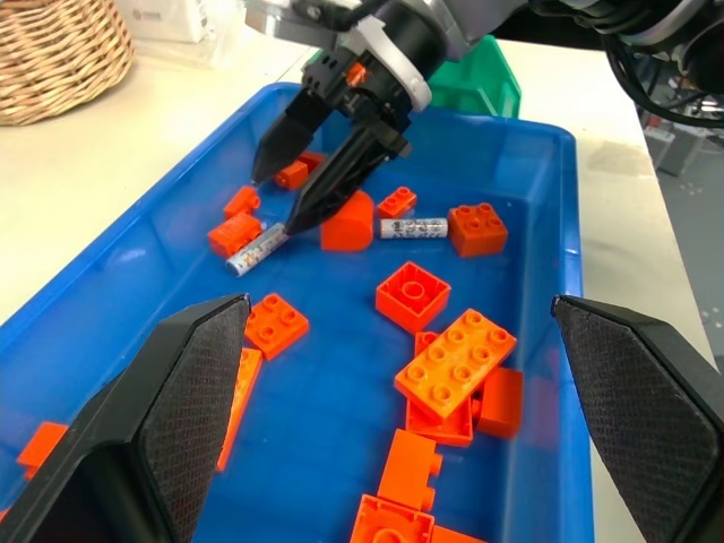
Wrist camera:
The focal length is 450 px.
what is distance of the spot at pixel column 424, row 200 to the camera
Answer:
around 13.1 inches
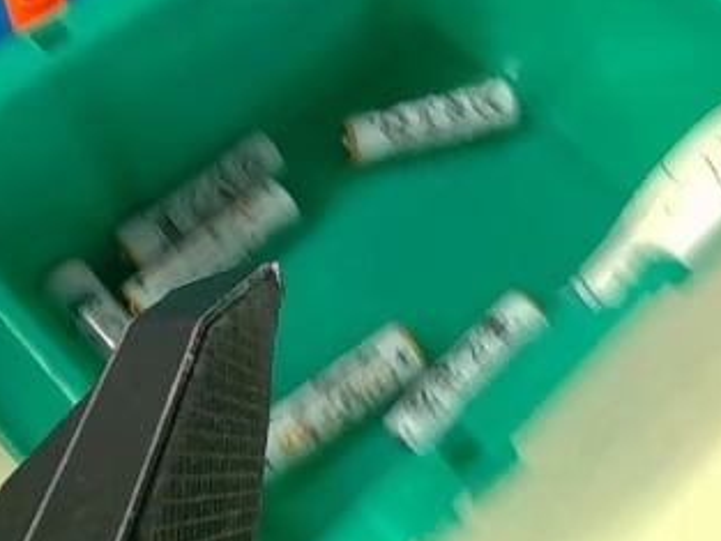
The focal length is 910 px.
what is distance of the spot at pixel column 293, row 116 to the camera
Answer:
around 10.0 inches
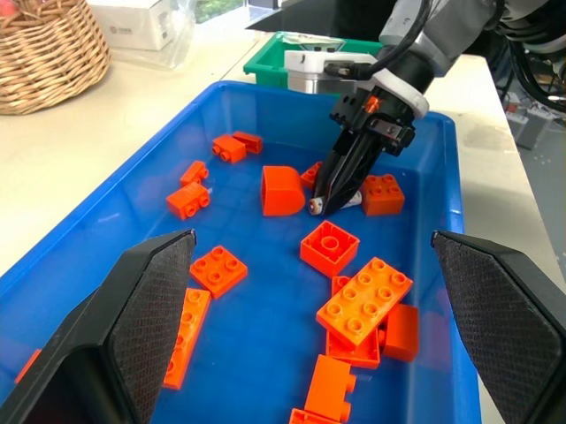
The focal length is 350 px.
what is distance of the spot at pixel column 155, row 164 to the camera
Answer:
around 10.4 inches
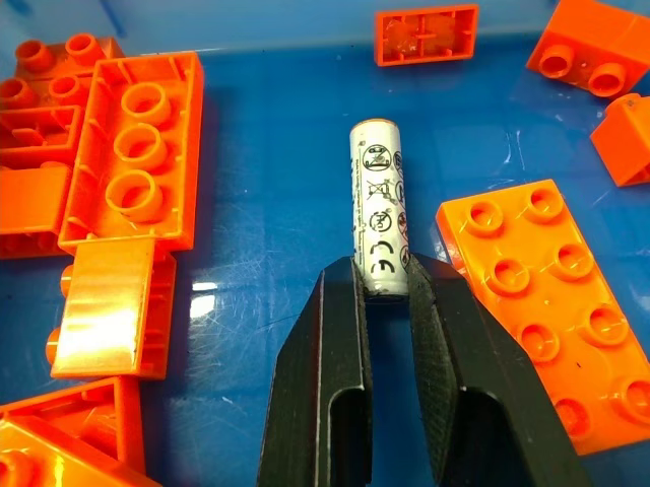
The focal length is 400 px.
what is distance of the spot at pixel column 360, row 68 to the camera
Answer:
around 5.6 inches
